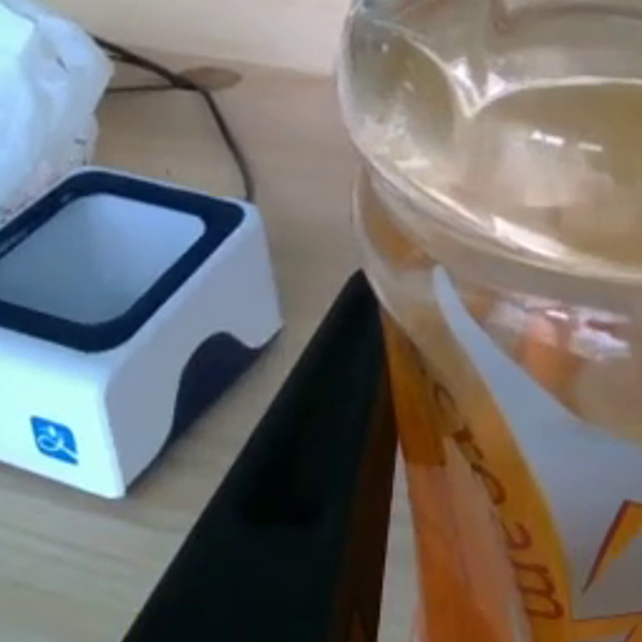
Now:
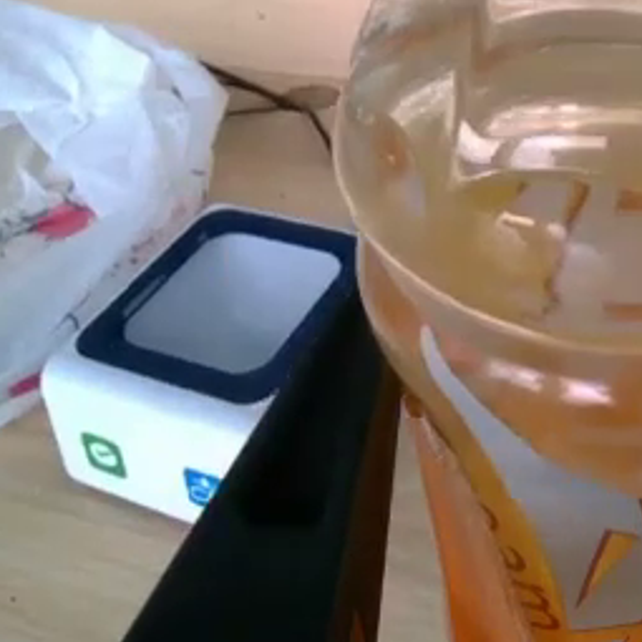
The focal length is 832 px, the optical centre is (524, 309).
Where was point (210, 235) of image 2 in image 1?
[75, 195]
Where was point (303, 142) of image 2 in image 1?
[193, 119]
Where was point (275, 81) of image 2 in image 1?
[171, 60]
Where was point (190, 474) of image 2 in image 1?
[37, 423]
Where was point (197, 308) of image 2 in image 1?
[56, 264]
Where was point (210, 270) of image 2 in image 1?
[72, 228]
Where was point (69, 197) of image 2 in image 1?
out of view
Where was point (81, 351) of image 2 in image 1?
out of view
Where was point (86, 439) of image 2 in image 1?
out of view
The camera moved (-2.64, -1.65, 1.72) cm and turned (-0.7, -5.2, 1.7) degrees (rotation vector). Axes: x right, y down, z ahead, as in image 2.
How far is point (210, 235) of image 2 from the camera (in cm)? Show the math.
Match in image 1: (75, 195)
Lens distortion: small
With the camera's turn undone = (75, 195) rotated by (0.7, 5.2, -1.7) degrees = (164, 202)
Parallax in x = 164 - 210 = -46 px
Pixels from centre = 164 - 524 = -360 px
Depth = (focal length * move right - pixels from centre * move ahead) / parallax = (832 * (-2.64) - (-360) * 1.72) / (-46) = (-2196.48 - (-619.2)) / (-46) = -1577.28 / (-46) = 34.3 cm
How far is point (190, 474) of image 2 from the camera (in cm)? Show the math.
Match in image 1: (37, 423)
Lens distortion: small
With the camera's turn undone = (37, 423) rotated by (0.7, 5.2, -1.7) degrees = (137, 420)
Parallax in y = 420 - 474 = -54 px
Pixels from centre = 420 - 309 = 111 px
Depth = (focal length * move down - pixels from centre * move ahead) / parallax = (832 * (-1.65) - 111 * 1.72) / (-54) = (-1372.8 - 190.92) / (-54) = -1563.72 / (-54) = 29.0 cm
